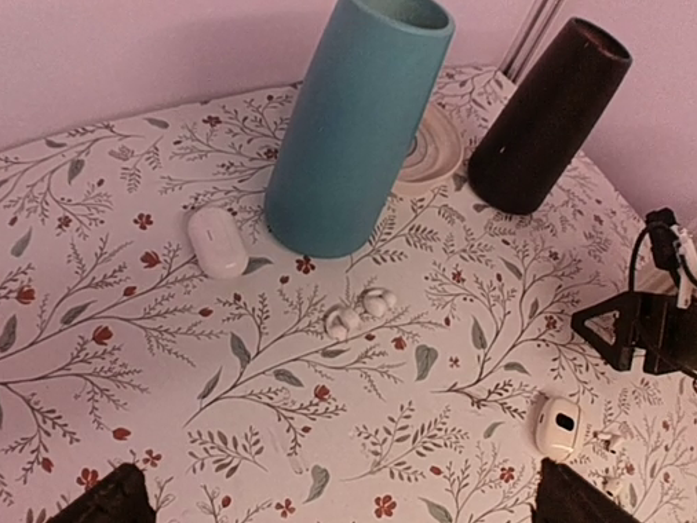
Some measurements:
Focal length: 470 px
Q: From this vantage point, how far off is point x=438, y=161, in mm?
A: 500 millimeters
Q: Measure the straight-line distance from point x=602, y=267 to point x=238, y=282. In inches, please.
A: 16.0 inches
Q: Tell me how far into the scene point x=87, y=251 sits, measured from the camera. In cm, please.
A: 33.7 centimeters
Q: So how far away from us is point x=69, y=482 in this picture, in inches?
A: 9.5 inches
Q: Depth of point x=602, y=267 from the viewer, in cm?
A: 49.6 centimeters
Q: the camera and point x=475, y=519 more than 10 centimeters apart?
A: yes
